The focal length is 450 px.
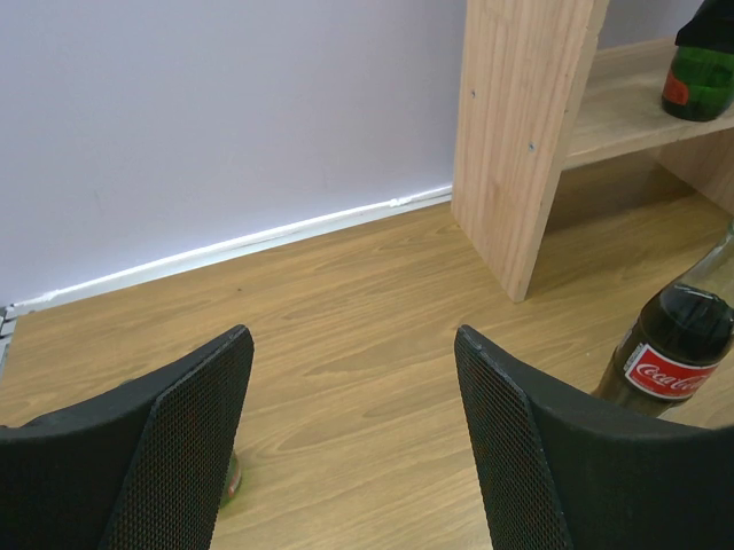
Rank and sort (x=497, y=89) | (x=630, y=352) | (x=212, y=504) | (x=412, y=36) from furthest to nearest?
1. (x=412, y=36)
2. (x=497, y=89)
3. (x=630, y=352)
4. (x=212, y=504)

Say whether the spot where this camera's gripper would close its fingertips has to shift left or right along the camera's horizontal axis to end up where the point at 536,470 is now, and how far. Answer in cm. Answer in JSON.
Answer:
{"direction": "right", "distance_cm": 3.6}

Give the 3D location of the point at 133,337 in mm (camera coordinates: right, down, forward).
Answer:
(-308, 74, 582)

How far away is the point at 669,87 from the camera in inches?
17.70

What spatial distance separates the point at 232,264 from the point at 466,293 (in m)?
0.340

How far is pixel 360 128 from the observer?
640 millimetres

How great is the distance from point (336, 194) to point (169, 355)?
33.7cm

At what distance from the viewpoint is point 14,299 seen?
653 mm

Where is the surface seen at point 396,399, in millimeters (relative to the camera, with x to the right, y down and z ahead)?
(29, 132, 497)

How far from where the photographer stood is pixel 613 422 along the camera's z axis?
0.070 metres

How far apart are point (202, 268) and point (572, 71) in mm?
530

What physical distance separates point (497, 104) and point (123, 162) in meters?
0.462

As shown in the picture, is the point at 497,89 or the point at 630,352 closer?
the point at 630,352

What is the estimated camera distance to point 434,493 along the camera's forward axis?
0.428 m

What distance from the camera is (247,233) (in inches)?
27.64

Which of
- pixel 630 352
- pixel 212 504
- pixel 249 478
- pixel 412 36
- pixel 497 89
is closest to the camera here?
pixel 212 504

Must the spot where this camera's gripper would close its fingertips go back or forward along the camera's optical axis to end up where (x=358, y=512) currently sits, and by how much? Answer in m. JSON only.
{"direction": "forward", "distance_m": 0.271}

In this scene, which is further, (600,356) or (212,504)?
(600,356)

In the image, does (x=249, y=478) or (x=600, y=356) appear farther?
(x=600, y=356)

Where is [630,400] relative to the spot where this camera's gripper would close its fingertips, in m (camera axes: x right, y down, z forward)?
(0.224, 0.082, 0.223)

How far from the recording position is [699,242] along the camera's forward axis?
24.81 inches

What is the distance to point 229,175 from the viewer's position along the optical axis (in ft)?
2.056

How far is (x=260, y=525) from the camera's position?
1.371ft

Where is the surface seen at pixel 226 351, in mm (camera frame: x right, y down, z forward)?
(-40, 20, 126)

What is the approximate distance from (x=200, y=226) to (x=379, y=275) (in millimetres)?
279

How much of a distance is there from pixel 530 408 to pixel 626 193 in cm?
75.7

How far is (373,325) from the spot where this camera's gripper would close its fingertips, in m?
0.422
